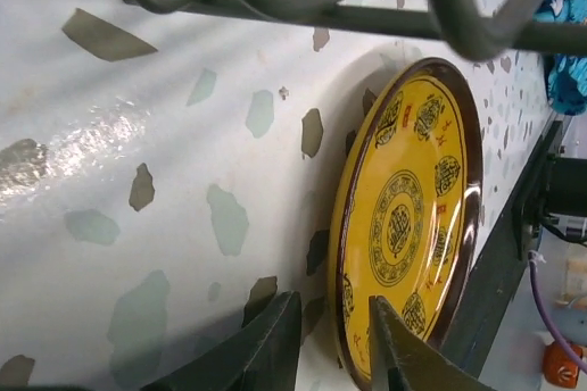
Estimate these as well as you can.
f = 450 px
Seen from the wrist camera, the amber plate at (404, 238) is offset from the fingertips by 1.2 inches right.
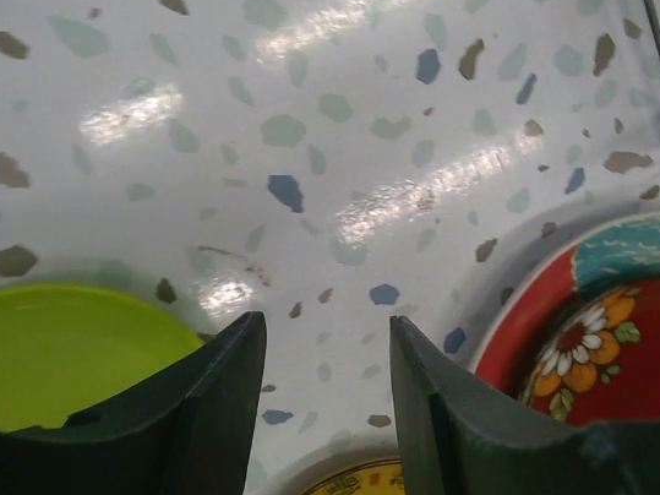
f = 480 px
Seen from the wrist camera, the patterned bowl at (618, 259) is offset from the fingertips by 6.0 inches right.
